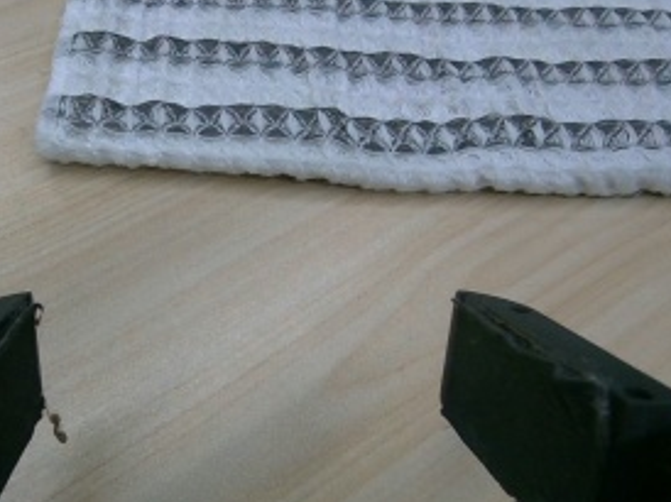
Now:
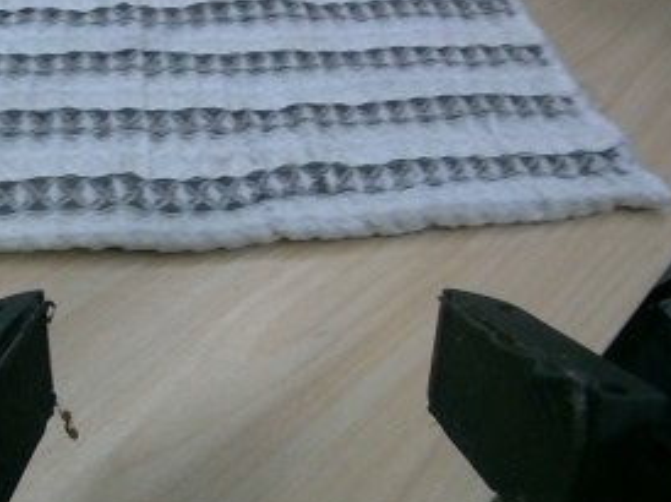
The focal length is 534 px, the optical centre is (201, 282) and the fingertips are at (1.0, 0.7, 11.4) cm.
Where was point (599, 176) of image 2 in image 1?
out of view
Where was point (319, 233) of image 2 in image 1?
[526, 186]
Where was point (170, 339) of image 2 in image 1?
[378, 271]
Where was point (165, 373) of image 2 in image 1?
[375, 303]
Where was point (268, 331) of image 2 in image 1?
[475, 275]
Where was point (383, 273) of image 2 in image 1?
[589, 233]
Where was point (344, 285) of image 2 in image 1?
[548, 241]
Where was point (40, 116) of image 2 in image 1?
[235, 47]
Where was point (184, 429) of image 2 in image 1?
[399, 357]
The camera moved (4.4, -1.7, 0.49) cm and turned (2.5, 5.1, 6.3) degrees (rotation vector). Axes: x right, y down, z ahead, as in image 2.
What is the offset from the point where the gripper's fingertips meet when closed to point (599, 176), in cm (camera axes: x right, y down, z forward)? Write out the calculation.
Match in image 1: out of view, so can't triangulate
Estimated depth ≈ 18.4 cm
Right of the camera ≈ 13.9 cm
Down from the camera ≈ -3.7 cm
Offset = (right, down, depth) − fingertips = (13.9, -3.7, 18.4) − (1.0, 0.7, 11.4) = (12.9, -4.4, 7.0) cm
Between the fingers? no
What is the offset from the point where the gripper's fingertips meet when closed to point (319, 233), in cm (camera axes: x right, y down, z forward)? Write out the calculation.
Match in image 1: (526, 186)
Lens distortion: small
With the camera's turn undone = (526, 186) rotated by (-2.5, -5.1, -6.3) degrees = (452, 183)
Disparity in x = 452 − 319 = 133 px
Pixels from centre = 452 − 201 = 251 px
Depth = (focal length × move right − pixels from centre × move ahead) / disparity = (534 × 4.4 − 251 × 0.49) / 133 = (2349.6 − 122.99) / 133 = 2226.61 / 133 = 16.7 cm
Right of the camera = (x − centre x) × depth / focal length = (319 − 201) × 16.7 / 534 = 3.7 cm
Down from the camera = (y − centre y) × depth / focal length = (233 − 282) × 16.7 / 534 = -1.5 cm
Offset = (right, down, depth) − fingertips = (3.7, -1.5, 16.7) − (1.0, 0.7, 11.4) = (2.7, -2.2, 5.3) cm
Between the fingers? no
